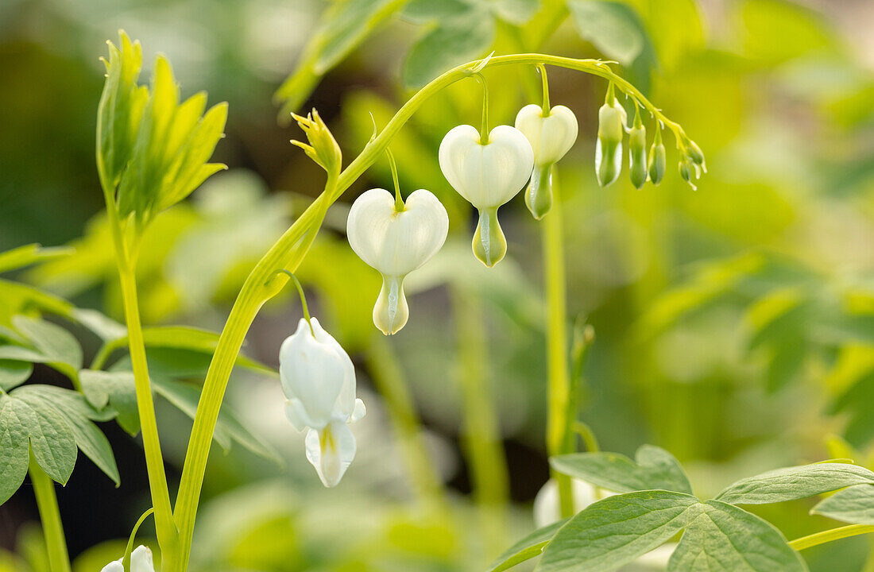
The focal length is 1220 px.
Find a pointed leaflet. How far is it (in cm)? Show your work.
Pixel: (627, 469)
Opposite edges: (550, 463), (684, 475)
Size in the image = sqrt((684 - 550)^2 + (475 - 463)^2) = 135 px
Actual size: about 2.9 cm
Depth = focal length * actual size / size in the image = 1220 * 2.9 / 135 = 26.2 cm
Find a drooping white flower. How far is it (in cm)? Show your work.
Pixel: (321, 398)
Opposite edges: (305, 319), (338, 482)
Size in the image = sqrt((338 - 305)^2 + (482 - 319)^2) = 166 px
Actual size: about 3.1 cm
Depth = focal length * actual size / size in the image = 1220 * 3.1 / 166 = 22.8 cm
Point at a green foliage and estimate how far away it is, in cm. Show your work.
Pixel: (153, 137)
Opposite edges: (123, 33), (164, 210)
Size in the image = sqrt((164 - 123)^2 + (210 - 33)^2) = 182 px
Actual size: about 3.7 cm
Depth = focal length * actual size / size in the image = 1220 * 3.7 / 182 = 24.8 cm
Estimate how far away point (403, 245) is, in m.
0.240
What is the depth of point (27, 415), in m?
0.255
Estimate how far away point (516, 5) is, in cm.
31.8
